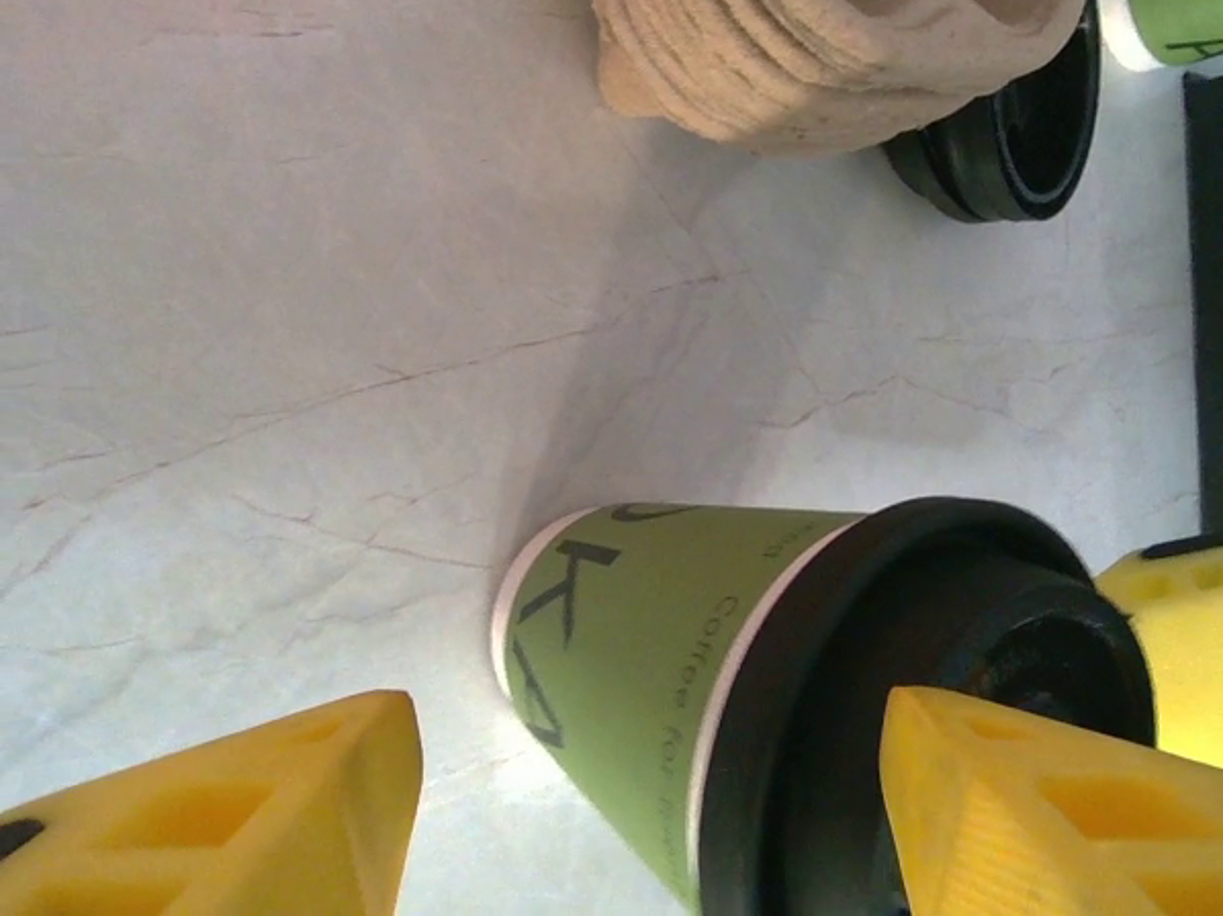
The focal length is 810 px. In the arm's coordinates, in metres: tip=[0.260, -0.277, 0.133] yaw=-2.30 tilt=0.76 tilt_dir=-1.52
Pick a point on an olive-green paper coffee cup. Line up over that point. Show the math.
Olive-green paper coffee cup: at (637, 673)
Where the gripper would land: (377, 601)
Offset right in the picture ≈ 0.021 m
Offset up in the picture ≈ -0.003 m
Picture right, in the arm's axes = (cos(yaw), sin(yaw)) = (cos(-2.30), sin(-2.30)) = (-0.666, -0.746)
Picture up, in the arm's axes = (-sin(yaw), cos(yaw)) = (0.746, -0.666)
Move = offset right × picture right + offset up × picture up = 0.021 × (-0.666, -0.746) + (-0.003) × (0.746, -0.666) = (-0.016, -0.014) m
Goal = tip + move = (0.260, -0.277) + (-0.016, -0.014) = (0.244, -0.291) m
Length of the move = √((-0.016)² + (-0.014)²) = 0.021 m
Already lined up (within 0.02 m)? 0.021 ≥ 0.02, so no
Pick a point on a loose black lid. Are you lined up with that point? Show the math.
Loose black lid: at (1023, 129)
Where the gripper would land: (377, 601)
Offset right in the picture ≈ 0.207 m
Offset up in the picture ≈ 0.146 m
Picture right, in the arm's axes = (cos(yaw), sin(yaw)) = (cos(-2.30), sin(-2.30)) = (-0.666, -0.746)
Picture up, in the arm's axes = (-sin(yaw), cos(yaw)) = (0.746, -0.666)
Move = offset right × picture right + offset up × picture up = 0.207 × (-0.666, -0.746) + 0.146 × (0.746, -0.666) = (-0.029, -0.252) m
Goal = tip + move = (0.260, -0.277) + (-0.029, -0.252) = (0.231, -0.529) m
Length of the move = √((-0.029)² + (-0.252)²) = 0.254 m
Lined up (within 0.02 m)? 0.254 ≥ 0.02, so no
